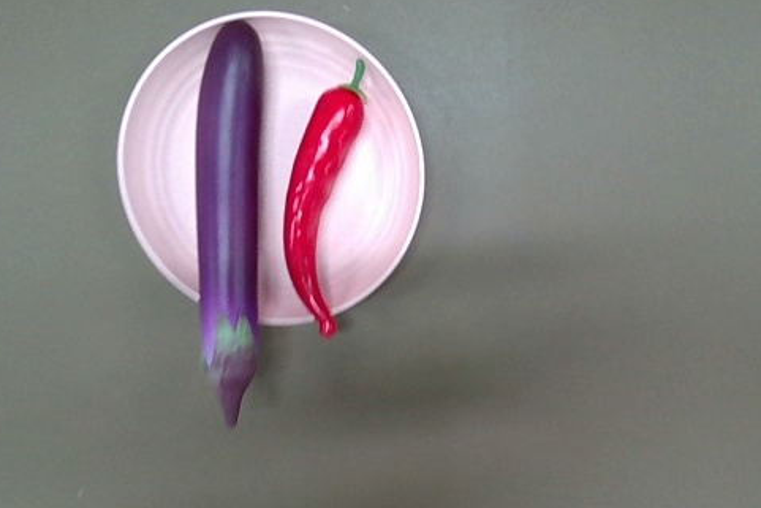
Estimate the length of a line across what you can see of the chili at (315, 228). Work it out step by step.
Physical span ≈ 14.4 cm
Edges: (306, 306), (334, 87)
Span in the image = √((334 - 306)² + (306 - 87)²) = 221 px
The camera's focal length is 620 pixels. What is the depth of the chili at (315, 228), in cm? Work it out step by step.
Depth = focal length · physical span / span in the image = 620 · 14.4 / 221 = 40.4 cm
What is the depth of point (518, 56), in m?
0.411
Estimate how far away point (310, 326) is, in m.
0.450
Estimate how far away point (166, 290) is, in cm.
44.0
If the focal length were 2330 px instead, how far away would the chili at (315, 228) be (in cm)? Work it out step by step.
Depth = focal length · physical span / span in the image = 2330 · 14.4 / 221 = 151.8 cm
